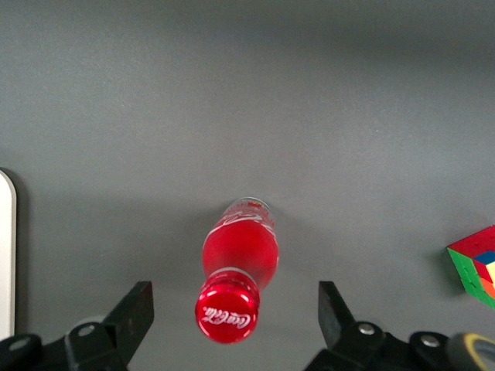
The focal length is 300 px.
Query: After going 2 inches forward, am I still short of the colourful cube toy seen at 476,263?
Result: Yes.
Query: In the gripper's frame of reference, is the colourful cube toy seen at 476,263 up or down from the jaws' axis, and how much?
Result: Down by 1.3 inches.
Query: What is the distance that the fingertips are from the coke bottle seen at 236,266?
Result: ~0.5 inches.
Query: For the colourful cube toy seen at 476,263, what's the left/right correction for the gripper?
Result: Right by 8.5 inches.
